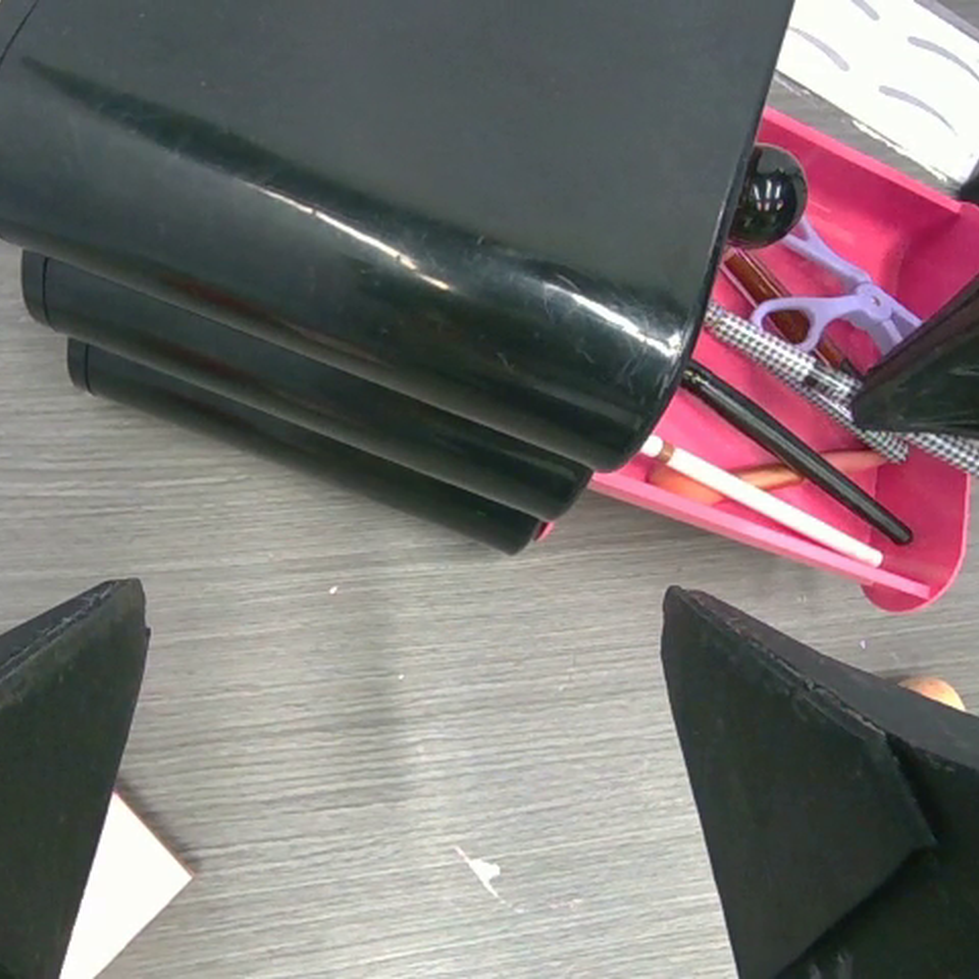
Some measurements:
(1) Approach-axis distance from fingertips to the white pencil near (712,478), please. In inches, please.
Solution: Still 5.0 in.
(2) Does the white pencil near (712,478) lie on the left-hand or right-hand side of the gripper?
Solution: The white pencil near (712,478)? right.
